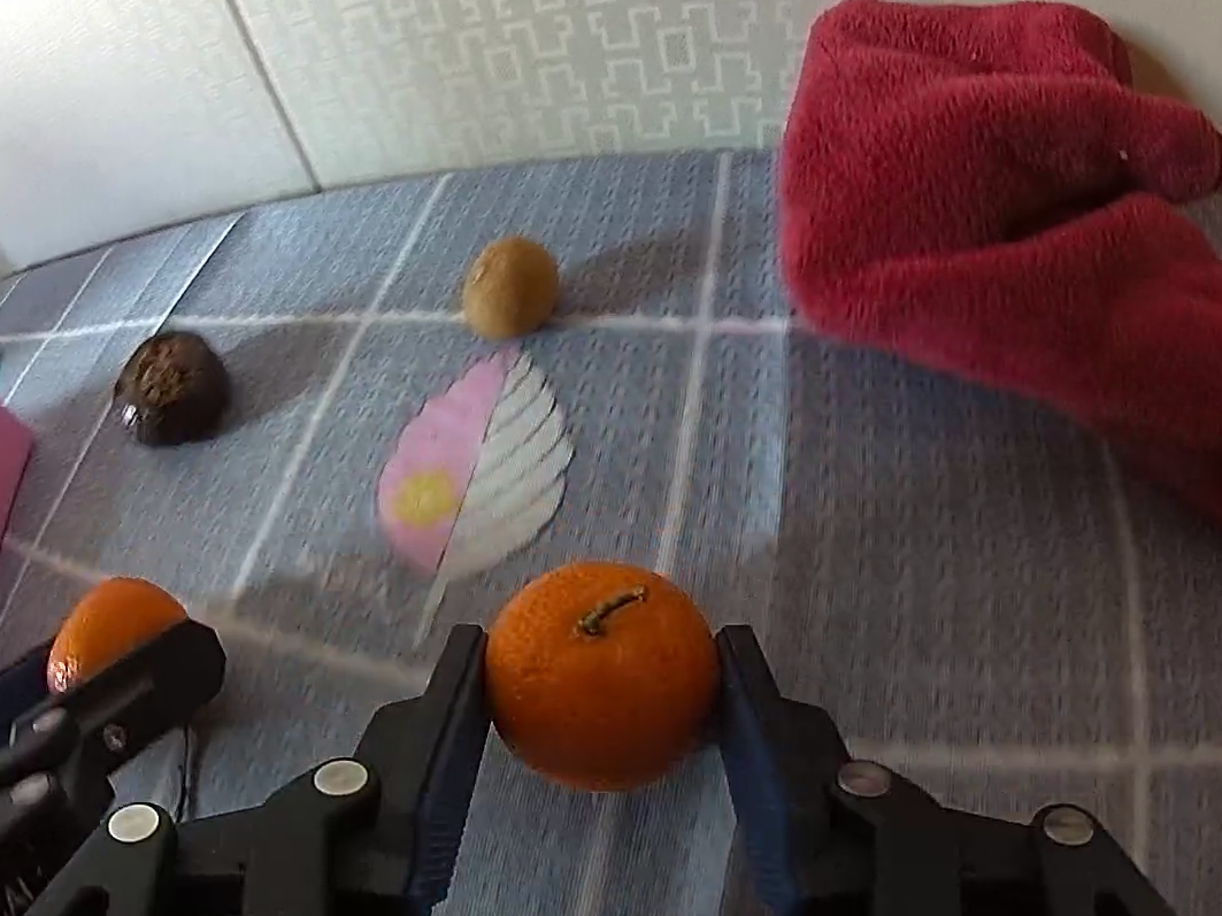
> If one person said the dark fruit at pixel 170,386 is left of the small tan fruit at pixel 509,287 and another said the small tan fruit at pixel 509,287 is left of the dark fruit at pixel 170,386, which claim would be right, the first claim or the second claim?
the first claim
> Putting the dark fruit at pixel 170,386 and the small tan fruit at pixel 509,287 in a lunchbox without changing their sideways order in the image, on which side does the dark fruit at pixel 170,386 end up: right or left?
left
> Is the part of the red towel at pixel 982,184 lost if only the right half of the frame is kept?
no
